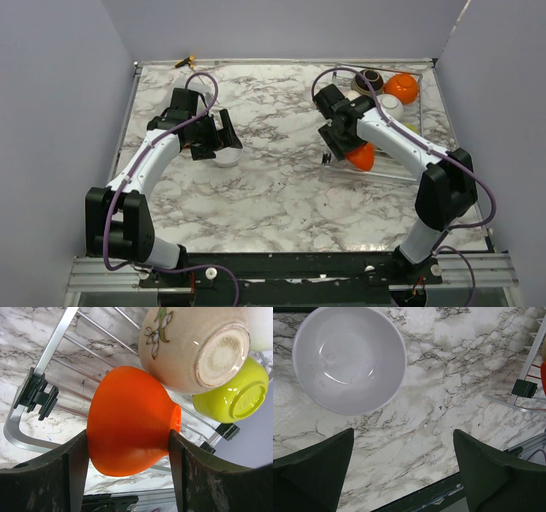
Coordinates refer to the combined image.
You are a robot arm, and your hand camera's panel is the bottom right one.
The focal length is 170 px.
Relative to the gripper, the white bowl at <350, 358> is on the left.
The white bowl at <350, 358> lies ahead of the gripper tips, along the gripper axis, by ten centimetres.
